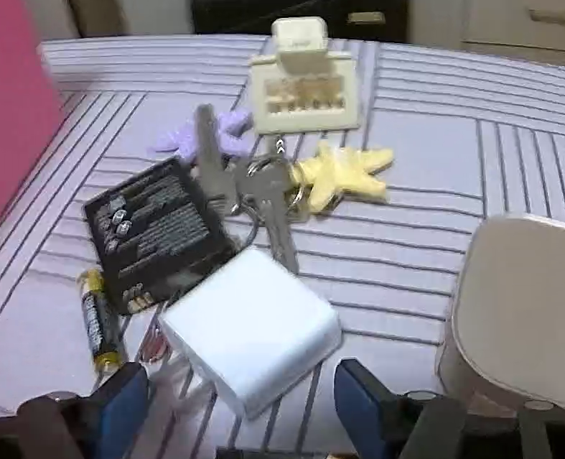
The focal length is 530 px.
depth at point (285,342) - 6 inches.
point (88,95) / point (172,295) distance - 7 inches.
camera-to-point (394,212) distance - 8 inches.
distance point (459,240) to point (394,212) - 1 inch.
point (172,295) observed depth - 7 inches.
point (306,182) depth from viewpoint - 9 inches.
camera depth of point (459,240) - 8 inches.
